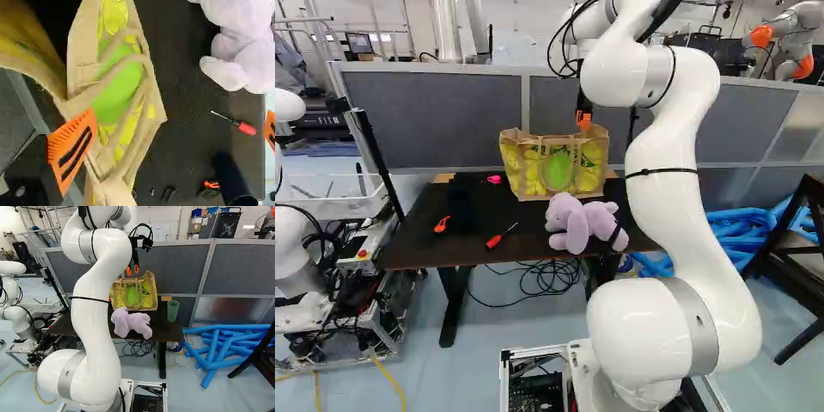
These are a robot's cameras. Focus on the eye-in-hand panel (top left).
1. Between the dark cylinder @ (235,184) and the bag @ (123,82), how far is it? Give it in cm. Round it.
Looks like 42 cm.
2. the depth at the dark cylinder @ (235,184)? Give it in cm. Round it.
It's about 57 cm away.
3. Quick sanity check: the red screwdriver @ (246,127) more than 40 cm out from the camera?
yes
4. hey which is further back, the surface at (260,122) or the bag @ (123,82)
The surface at (260,122) sits farther back.
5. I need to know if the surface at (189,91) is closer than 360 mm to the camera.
no
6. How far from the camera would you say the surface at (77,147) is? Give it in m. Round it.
I'd estimate 0.16 m.
